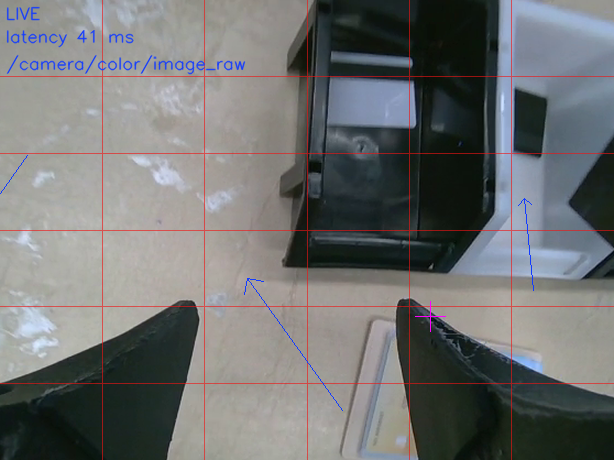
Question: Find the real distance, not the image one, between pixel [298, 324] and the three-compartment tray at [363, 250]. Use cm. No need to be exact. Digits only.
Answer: 7

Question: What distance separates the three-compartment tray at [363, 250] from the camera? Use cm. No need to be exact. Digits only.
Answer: 28

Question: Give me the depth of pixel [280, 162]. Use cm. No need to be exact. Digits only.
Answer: 31

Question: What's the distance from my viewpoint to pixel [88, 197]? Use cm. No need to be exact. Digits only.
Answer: 27

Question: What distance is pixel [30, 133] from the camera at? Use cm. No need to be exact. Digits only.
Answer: 27

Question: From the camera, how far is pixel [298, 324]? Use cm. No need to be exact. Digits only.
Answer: 30

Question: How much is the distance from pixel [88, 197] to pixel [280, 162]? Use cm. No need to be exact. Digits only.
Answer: 13

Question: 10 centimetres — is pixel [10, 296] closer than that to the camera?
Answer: no

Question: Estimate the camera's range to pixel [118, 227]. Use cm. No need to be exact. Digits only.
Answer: 28

